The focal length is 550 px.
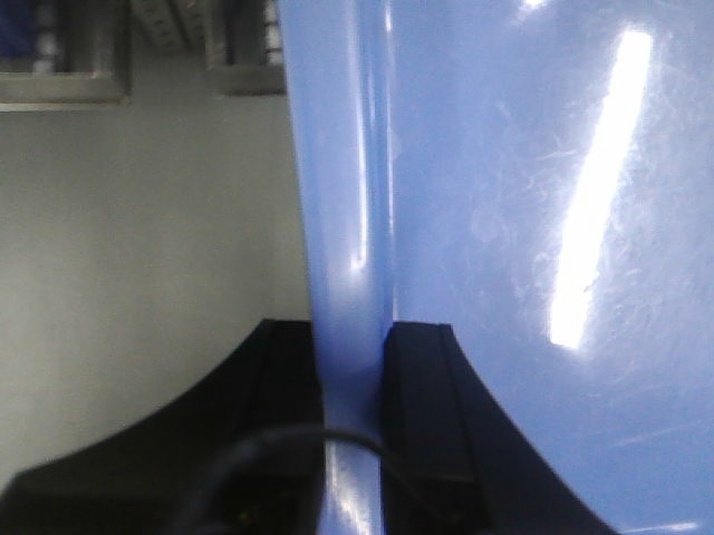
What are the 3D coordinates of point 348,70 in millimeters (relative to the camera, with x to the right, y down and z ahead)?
(1, -28, 89)

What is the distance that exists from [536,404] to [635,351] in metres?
0.038

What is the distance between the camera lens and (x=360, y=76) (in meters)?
0.090

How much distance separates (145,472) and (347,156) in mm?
55

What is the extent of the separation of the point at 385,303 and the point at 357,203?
2.0 cm

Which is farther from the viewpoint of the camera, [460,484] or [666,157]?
[666,157]

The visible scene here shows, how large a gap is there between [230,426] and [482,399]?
0.122 ft

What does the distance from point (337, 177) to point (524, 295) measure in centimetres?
11.6

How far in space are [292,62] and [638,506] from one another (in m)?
0.202

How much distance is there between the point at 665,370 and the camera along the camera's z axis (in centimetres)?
19.5

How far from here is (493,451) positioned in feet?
0.229

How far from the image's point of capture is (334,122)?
9.2 centimetres

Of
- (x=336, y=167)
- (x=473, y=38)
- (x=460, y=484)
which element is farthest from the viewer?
(x=473, y=38)

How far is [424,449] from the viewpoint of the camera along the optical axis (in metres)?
0.070

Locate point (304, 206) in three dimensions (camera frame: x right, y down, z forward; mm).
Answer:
(-7, -6, 96)

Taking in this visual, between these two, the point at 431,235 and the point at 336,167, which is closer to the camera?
the point at 336,167

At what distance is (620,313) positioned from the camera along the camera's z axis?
7.41 inches

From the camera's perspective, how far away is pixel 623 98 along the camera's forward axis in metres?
0.175

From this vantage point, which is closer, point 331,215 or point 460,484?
point 460,484

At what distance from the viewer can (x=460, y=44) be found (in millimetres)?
173

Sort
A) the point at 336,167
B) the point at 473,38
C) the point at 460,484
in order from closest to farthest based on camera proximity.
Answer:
the point at 460,484 < the point at 336,167 < the point at 473,38

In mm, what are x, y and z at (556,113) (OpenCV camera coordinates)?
(67, -41, 175)

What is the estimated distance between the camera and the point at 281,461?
6.9 cm
